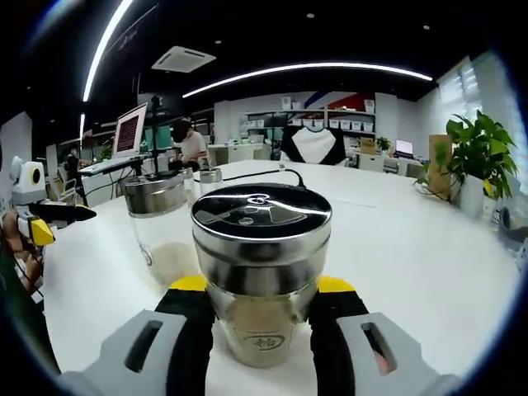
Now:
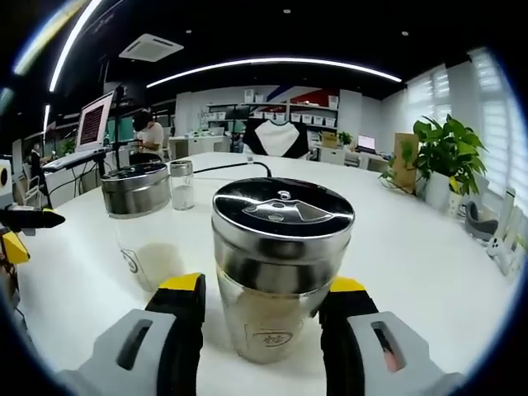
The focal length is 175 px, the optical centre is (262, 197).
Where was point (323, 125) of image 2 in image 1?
[362, 131]
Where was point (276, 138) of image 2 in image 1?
[313, 145]
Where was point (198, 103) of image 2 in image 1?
[236, 111]
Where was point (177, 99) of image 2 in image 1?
[215, 108]
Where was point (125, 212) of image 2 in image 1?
[144, 212]
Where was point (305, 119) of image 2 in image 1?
[343, 125]
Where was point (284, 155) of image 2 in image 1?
[321, 162]
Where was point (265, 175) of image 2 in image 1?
[299, 182]
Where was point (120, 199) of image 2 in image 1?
[140, 201]
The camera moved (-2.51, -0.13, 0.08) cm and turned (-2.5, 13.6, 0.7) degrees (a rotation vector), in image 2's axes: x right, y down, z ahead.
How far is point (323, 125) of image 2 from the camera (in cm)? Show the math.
In image 1: (362, 131)
Lens distortion: too large to triangulate
Estimated depth ≈ 421.6 cm
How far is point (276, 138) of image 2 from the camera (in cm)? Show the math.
In image 1: (313, 145)
Lens distortion: small
Without the rotation = (313, 145) rotated by (2.5, -13.6, -0.7) degrees = (270, 138)
Shift in x = 270 - 276 = -6 px, too small to triangulate
Estimated depth ≈ 119.3 cm
